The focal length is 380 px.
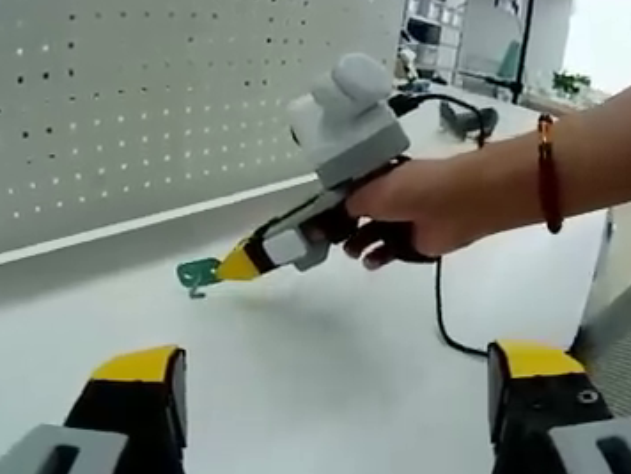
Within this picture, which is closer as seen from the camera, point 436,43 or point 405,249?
point 405,249

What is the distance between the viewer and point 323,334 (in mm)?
305

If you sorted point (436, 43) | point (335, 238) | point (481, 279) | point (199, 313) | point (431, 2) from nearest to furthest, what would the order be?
1. point (335, 238)
2. point (199, 313)
3. point (481, 279)
4. point (431, 2)
5. point (436, 43)

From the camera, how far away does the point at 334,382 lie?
26.2 cm

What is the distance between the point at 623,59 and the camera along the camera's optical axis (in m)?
3.38

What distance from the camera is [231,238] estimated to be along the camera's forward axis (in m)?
0.41

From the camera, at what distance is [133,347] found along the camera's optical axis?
0.26 meters

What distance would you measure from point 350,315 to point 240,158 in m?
0.25

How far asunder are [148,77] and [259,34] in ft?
0.47

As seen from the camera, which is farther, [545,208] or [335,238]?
[335,238]

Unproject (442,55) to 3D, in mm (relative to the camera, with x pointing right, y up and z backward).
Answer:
(1598, 2225, -4113)

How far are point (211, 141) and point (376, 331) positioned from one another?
27.7cm

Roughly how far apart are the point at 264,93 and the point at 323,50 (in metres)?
0.11

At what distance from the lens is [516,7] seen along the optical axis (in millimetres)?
1730

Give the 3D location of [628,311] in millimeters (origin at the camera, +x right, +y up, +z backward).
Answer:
(294, -87, -262)

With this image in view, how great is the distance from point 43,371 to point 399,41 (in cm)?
65.3

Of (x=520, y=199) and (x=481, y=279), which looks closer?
(x=520, y=199)

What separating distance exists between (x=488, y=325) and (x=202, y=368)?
25.1cm

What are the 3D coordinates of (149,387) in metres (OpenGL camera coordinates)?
(-0.044, -0.042, -0.088)

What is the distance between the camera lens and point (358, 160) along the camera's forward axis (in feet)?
0.77

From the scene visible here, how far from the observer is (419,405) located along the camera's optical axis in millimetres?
247

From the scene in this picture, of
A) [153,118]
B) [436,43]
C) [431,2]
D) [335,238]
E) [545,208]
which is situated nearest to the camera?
[545,208]

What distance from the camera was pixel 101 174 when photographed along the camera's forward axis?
34.1 centimetres
